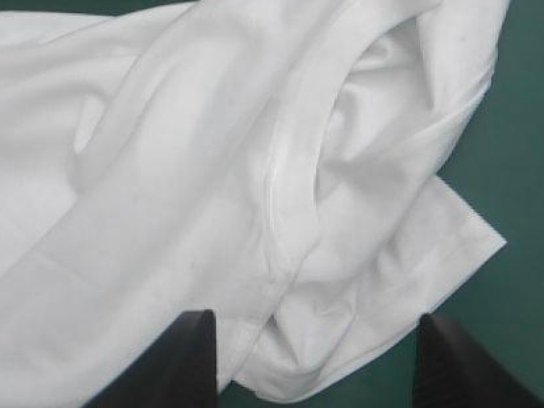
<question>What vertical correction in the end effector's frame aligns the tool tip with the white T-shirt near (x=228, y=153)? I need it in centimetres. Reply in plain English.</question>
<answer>The gripper should go 2.6 centimeters down.</answer>
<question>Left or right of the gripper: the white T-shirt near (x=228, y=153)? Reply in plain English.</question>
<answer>Going by the photo, left.</answer>
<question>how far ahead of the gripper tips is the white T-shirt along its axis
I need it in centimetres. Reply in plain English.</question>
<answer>About 21.0 centimeters, forward only.</answer>
